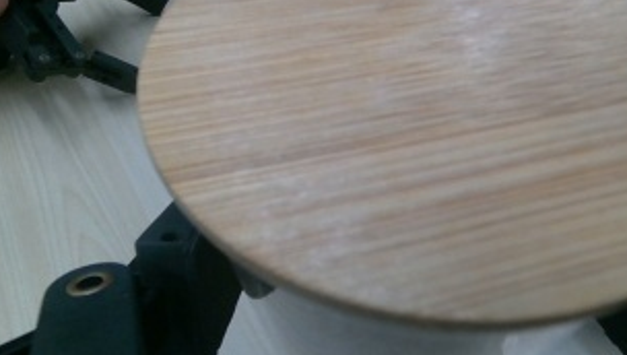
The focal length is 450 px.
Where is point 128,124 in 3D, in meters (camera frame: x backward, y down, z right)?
(-0.343, -0.039, -0.134)

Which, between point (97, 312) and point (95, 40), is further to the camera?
point (95, 40)

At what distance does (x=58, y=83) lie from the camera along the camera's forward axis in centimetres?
37.7

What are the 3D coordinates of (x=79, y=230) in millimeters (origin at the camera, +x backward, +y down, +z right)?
(-298, 32, -145)

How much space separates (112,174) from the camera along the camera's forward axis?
31.9 centimetres

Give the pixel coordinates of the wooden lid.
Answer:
[450,104]

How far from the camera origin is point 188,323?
0.075m

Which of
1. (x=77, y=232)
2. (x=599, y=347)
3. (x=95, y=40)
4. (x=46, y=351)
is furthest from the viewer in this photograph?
(x=95, y=40)

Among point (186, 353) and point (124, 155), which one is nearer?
point (186, 353)

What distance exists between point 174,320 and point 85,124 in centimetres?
31.6

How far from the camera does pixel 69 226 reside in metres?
0.301

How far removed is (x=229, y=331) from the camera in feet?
0.824

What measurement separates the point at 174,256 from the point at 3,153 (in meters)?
0.335

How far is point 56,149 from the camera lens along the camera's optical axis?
1.109 ft

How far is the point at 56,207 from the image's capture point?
310mm

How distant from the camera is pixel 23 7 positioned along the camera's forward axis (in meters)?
0.315

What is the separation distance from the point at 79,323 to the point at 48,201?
289 millimetres

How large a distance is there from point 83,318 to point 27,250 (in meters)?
0.274
